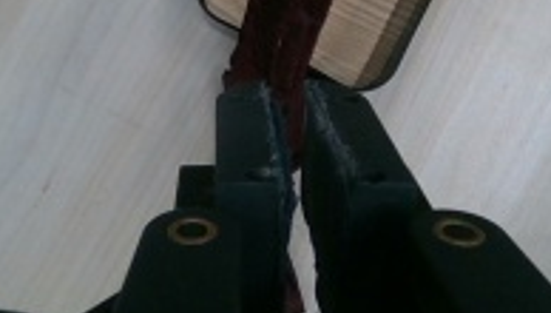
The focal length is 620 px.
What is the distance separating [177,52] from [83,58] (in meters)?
0.05

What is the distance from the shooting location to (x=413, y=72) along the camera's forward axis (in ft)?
1.01

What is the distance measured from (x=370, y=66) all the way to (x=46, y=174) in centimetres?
16.4

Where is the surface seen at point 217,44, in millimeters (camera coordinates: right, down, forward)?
(-29, -55, 297)

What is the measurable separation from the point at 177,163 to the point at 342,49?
0.316ft

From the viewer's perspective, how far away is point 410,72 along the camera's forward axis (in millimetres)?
307

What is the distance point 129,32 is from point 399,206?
240 mm

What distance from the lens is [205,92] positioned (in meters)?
0.30

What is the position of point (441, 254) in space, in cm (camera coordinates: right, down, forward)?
(1.8, 1.1, 7.2)

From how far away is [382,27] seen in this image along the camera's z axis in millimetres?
296

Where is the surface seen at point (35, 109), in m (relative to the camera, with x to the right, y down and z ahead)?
(-0.117, -0.023, 0.292)

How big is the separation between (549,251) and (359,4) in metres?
0.15

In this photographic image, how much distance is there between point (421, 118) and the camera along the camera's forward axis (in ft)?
1.01

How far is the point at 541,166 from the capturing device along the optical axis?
31.3 cm

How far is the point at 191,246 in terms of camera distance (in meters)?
0.07

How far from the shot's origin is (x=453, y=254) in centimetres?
7.2

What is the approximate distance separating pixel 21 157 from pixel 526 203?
0.25 m

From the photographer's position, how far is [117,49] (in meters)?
0.29
